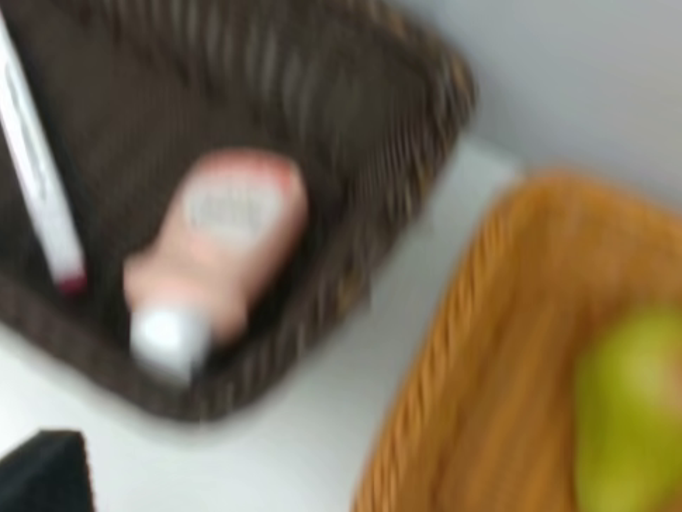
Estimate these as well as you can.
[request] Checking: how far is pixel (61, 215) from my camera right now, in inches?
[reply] 15.3 in from the camera.
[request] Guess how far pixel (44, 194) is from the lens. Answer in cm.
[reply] Close to 39.2 cm.
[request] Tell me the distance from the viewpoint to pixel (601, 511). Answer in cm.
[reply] Maybe 34.4 cm.
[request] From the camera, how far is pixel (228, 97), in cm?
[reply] Pixel (228, 97) sits about 42.4 cm away.
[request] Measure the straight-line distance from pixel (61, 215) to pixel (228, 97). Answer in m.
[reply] About 0.099 m.
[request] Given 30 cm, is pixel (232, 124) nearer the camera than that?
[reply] No.
